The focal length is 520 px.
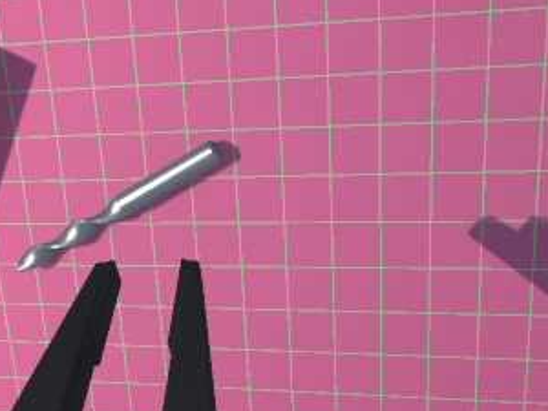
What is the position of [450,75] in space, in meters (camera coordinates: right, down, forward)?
(0.075, -0.056, 0.224)

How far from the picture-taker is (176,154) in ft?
0.82

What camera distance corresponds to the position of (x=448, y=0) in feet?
0.71

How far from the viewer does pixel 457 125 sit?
0.747 ft

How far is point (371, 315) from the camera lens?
0.832ft

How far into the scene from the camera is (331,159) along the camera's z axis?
0.786ft

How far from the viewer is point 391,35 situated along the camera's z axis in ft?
0.73

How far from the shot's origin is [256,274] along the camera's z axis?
0.26m

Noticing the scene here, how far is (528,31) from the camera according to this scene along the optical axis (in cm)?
21.5

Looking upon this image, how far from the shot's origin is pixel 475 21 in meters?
0.22
